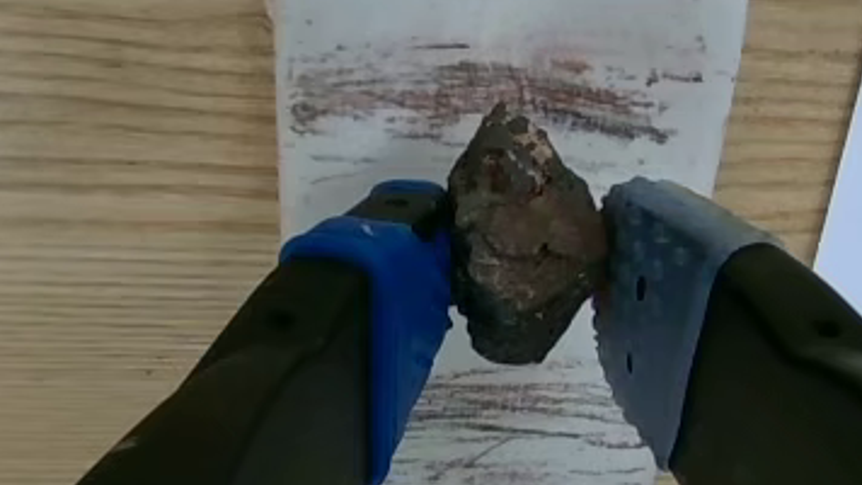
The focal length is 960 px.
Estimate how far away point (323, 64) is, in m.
0.123
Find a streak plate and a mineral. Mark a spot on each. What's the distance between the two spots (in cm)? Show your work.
Streak plate: at (502, 93), depth ≈ 12.7 cm
Mineral: at (521, 207), depth ≈ 13.5 cm
Gap across the image ≈ 1.5 cm
Depth gap = 13.5 - 12.7 = 0.8 cm
Distance = √(gap across the image² + depth gap²) = √(1.5² + 0.8²) = 1.7 cm
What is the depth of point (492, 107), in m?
0.128
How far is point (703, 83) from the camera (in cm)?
12.7
